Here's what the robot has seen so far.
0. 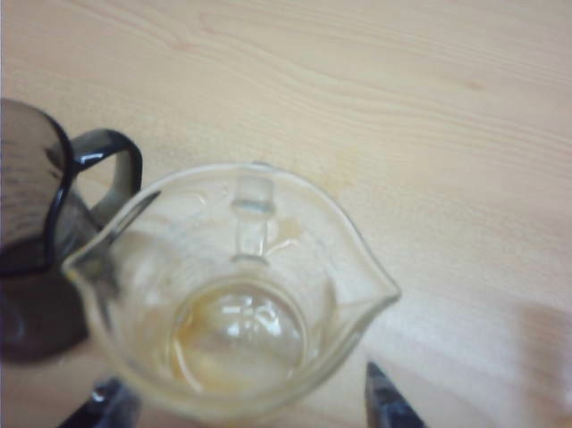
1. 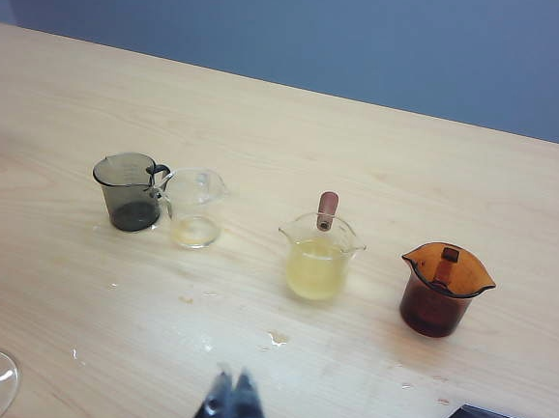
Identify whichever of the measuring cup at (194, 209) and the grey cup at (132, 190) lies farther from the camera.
measuring cup
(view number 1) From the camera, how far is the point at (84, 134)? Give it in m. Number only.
0.591
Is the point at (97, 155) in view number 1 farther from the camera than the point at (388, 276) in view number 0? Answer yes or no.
yes
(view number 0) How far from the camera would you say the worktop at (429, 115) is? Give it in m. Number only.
0.216
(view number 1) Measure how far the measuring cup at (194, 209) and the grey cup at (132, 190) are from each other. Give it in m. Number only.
0.084
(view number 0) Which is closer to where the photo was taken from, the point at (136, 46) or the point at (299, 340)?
point at (299, 340)
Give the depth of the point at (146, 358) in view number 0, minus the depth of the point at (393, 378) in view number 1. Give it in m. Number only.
-0.215
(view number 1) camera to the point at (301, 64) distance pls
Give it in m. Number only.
0.716
